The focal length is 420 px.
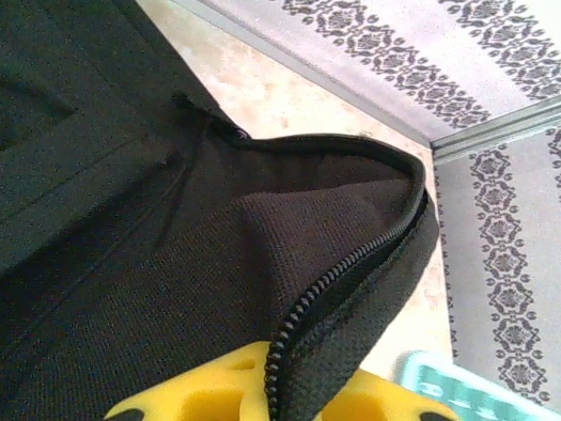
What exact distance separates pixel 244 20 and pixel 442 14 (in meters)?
0.25

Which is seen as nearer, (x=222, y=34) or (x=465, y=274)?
(x=222, y=34)

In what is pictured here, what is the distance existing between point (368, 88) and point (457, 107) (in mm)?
178

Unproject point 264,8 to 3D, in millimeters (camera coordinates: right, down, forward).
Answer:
(-19, -246, 509)

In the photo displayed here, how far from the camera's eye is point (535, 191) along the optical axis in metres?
0.70

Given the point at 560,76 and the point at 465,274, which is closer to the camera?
the point at 560,76

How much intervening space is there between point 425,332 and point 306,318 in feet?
2.04

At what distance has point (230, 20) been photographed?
504 mm

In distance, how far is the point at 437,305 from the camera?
0.68 m

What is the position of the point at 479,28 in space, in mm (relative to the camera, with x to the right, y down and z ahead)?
(257, -236, 541)

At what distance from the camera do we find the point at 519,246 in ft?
2.31

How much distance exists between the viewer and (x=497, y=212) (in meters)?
0.74

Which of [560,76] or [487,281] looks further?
[487,281]

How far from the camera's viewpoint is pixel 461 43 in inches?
22.45

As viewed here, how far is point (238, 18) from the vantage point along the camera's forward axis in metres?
0.52

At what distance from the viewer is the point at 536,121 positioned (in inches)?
27.92

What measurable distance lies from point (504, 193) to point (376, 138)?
0.27 m

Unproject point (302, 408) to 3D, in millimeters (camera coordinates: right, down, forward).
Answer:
(3, 29, 62)

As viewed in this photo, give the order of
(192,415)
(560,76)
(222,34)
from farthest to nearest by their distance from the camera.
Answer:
(560,76)
(222,34)
(192,415)

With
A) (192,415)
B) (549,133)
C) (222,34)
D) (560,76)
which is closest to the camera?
(192,415)

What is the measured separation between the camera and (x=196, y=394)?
7.0 centimetres

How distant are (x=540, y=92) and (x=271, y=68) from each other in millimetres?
454

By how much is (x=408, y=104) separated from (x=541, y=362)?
0.46 metres
